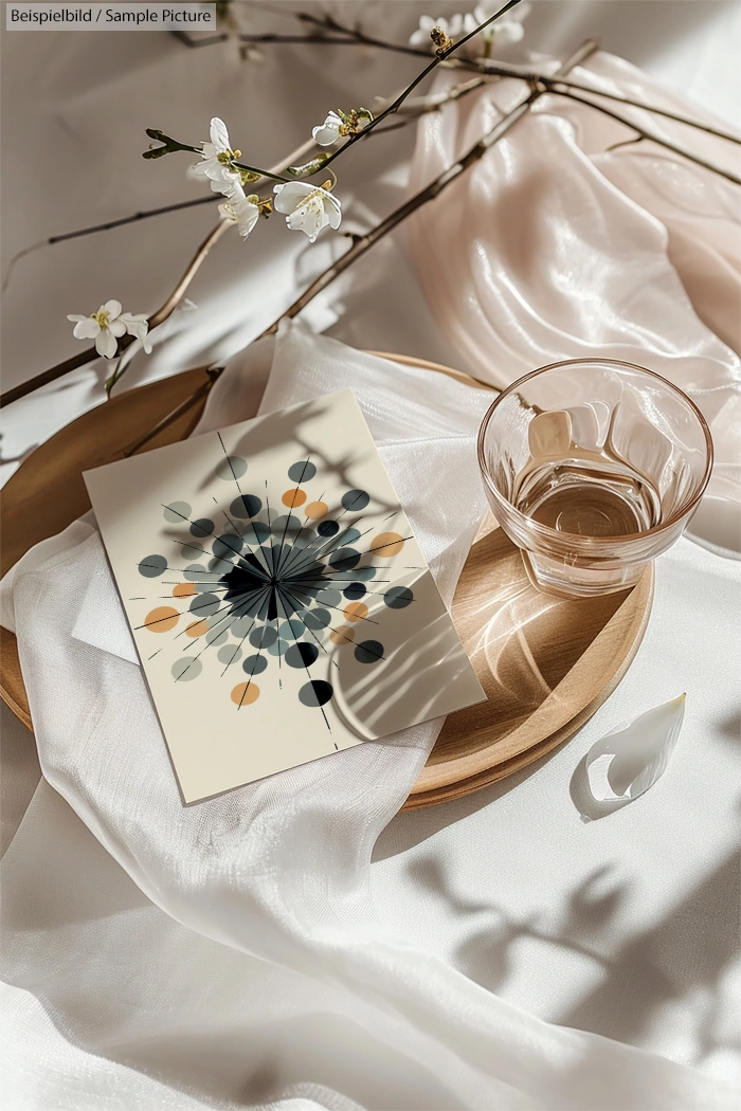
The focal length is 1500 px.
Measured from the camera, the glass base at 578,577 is 566 mm away.
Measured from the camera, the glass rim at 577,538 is 536 mm away.
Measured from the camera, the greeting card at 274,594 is 573 mm away.
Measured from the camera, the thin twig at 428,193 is 679 mm away.
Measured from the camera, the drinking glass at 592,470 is 606 mm away.
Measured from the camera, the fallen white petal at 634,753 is 561 mm away.
